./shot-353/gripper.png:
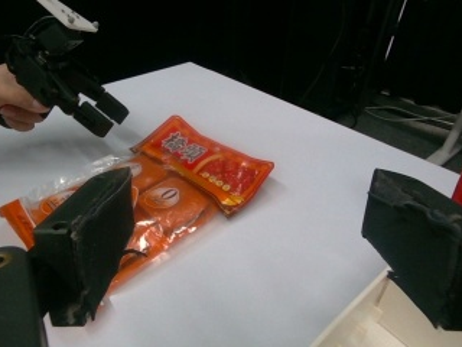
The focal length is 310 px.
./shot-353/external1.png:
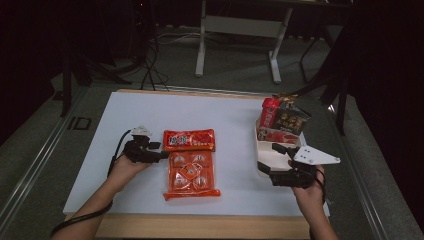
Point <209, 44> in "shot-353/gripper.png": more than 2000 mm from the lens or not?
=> no
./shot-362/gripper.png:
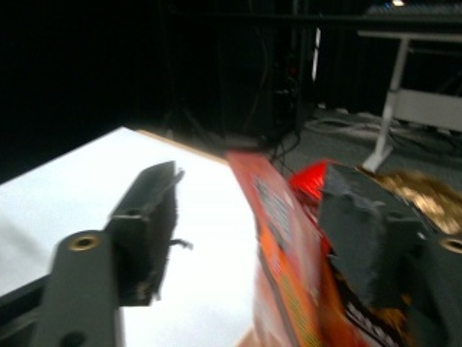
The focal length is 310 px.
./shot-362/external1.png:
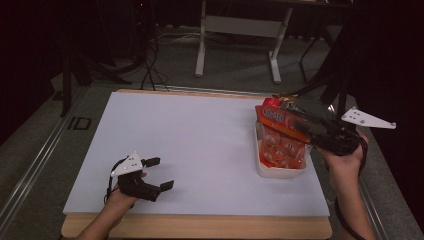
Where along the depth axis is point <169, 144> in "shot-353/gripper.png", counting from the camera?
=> roughly 428 mm
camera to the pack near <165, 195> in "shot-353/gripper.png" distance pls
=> roughly 327 mm
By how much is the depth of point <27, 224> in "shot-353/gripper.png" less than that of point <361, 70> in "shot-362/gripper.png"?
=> 1776 mm
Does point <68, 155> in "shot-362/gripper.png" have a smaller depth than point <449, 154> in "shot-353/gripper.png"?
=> yes
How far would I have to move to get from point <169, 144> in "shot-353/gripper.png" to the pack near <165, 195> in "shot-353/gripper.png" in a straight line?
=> roughly 121 mm
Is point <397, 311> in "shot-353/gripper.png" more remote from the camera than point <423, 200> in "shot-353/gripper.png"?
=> yes
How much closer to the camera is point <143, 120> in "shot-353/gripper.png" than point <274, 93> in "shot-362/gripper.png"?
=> 1283 mm
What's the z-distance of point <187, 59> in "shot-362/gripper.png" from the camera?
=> roughly 1615 mm
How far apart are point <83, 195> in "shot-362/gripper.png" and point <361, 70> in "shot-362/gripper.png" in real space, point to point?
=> roughly 2005 mm
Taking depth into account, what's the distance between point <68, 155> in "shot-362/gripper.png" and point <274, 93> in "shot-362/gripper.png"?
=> roughly 1318 mm
